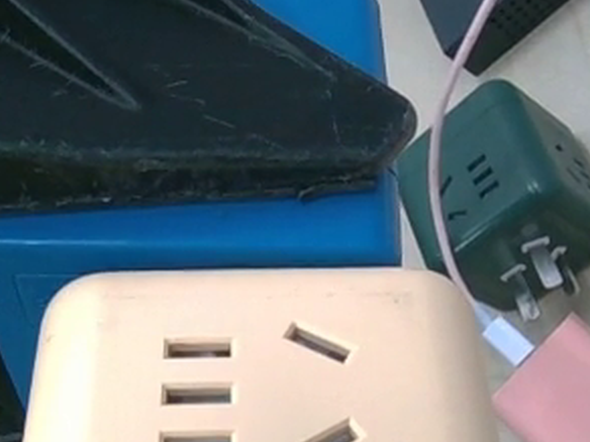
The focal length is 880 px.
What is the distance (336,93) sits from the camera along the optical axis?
0.123 meters

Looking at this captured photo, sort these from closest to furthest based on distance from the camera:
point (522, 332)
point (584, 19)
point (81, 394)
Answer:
point (81, 394), point (522, 332), point (584, 19)

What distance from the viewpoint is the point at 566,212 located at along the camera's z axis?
0.984 ft

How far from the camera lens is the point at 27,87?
0.117 metres

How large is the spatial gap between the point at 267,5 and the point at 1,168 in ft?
0.173

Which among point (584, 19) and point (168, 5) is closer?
point (168, 5)

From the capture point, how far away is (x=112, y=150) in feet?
0.366

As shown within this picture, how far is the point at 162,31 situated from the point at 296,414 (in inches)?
2.34

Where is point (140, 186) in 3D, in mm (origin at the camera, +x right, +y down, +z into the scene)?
(-20, -4, 114)

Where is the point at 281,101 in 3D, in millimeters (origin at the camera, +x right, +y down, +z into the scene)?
(-2, -16, 120)

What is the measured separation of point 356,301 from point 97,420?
0.034 m

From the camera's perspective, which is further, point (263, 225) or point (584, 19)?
point (584, 19)

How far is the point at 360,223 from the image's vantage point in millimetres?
118

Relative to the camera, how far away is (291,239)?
0.379ft

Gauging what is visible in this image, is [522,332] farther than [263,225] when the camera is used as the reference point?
Yes

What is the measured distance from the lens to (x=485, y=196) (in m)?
0.305

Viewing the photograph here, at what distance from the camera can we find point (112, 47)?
0.406ft

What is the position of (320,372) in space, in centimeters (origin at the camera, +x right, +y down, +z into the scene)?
(0.3, 1.8, 10.1)

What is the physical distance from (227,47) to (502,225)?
0.192 metres

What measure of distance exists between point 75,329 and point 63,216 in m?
0.018

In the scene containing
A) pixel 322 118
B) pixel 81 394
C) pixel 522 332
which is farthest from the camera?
pixel 522 332

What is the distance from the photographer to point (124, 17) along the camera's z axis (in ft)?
0.418

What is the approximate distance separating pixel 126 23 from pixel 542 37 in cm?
29.3
